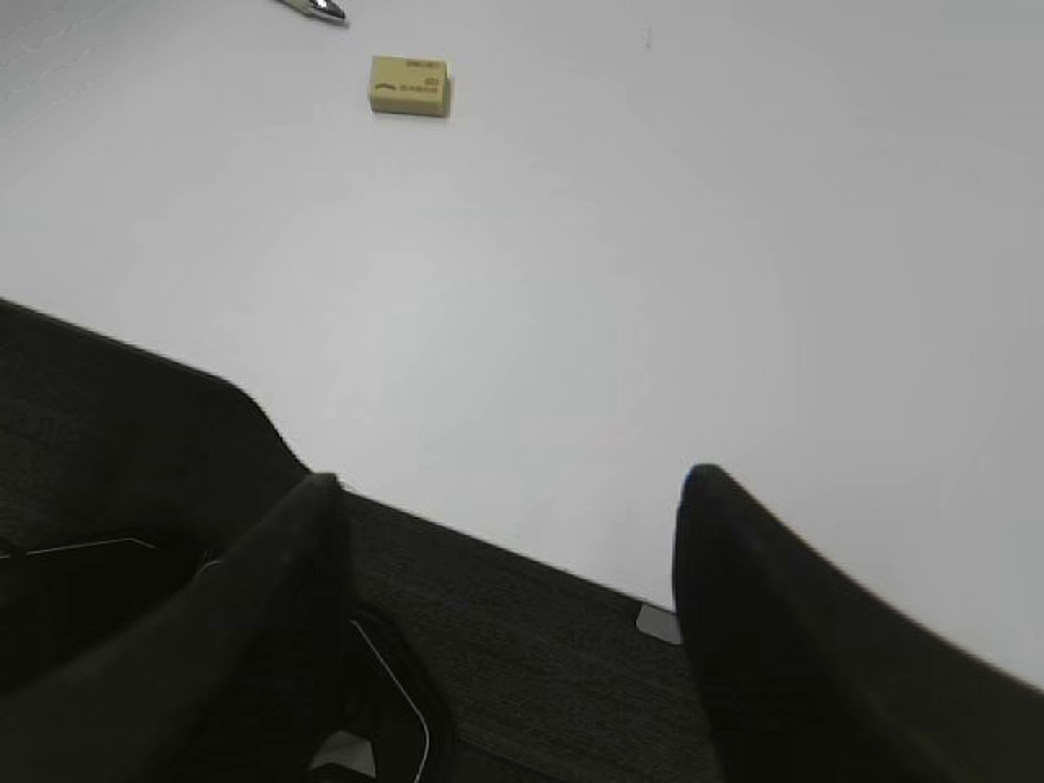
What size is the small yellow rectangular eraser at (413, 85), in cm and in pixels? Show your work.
Real span ~ 3.3 cm
Endpoints: (371, 83), (447, 88)
Span in the image = sqrt((447 - 371)**2 + (88 - 83)**2) = 76 px
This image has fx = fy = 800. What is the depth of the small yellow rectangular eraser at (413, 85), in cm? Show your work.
Depth = focal length * real span / span in the image = 800 * 3.3 / 76 = 34.7 cm
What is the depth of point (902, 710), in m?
0.064
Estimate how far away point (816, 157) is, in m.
0.349
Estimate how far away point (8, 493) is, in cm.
99.0
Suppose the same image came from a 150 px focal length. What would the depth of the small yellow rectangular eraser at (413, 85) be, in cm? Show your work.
Depth = focal length * real span / span in the image = 150 * 3.3 / 76 = 6.5 cm
